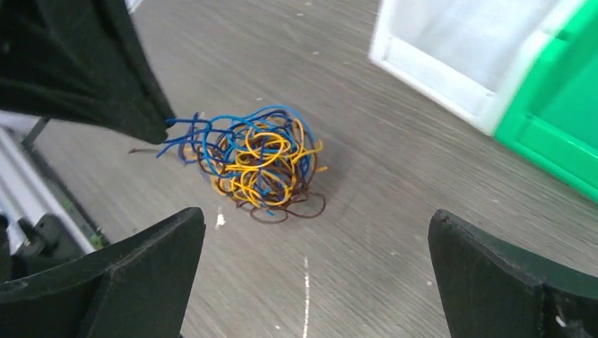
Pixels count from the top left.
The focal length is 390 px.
Depth estimate for pixel column 47, row 171, please.
A: 34.1 inches B: 57.5 inches C: 20.2 inches
C
Is pixel column 8, row 4 or pixel column 381, row 97 the nearer one?
A: pixel column 8, row 4 B: pixel column 381, row 97
A
Please give distance of pixel column 582, row 119 from pixel column 56, row 279.
A: 12.7 inches B: 7.7 inches
A
What distance is pixel column 582, row 119 from the camera at?
A: 6.4 inches B: 10.6 inches
B
what depth is pixel column 507, row 201 at
A: 10.8 inches B: 21.8 inches
A
distance camera pixel column 78, row 46
A: 15.2 inches B: 9.1 inches C: 25.2 inches D: 5.5 inches
D
